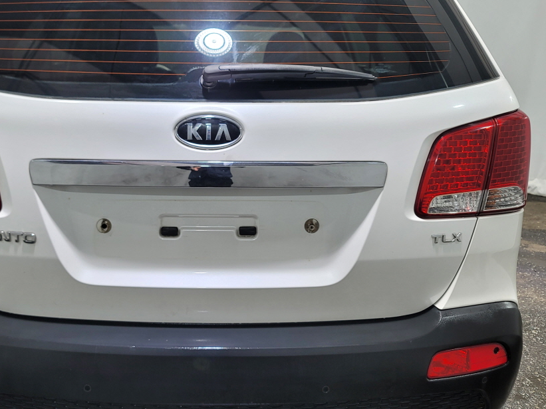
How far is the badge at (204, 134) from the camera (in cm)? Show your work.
Endpoints: (175, 131), (241, 131)
Actual size ≈ 15.1 cm
Size in the image = 241 - 175 = 66 px
Focal length ≈ 580 px
Distance from the camera = focal length × actual size / size in the image = 580 × 15.1 / 66 = 132.7 cm
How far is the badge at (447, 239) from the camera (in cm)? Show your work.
Endpoints: (432, 239), (462, 236)
Actual size ≈ 7.5 cm
Size in the image = √((462 - 432)² + (239 - 236)²) = 30 px
Distance from the camera = focal length × actual size / size in the image = 580 × 7.5 / 30 = 145.0 cm
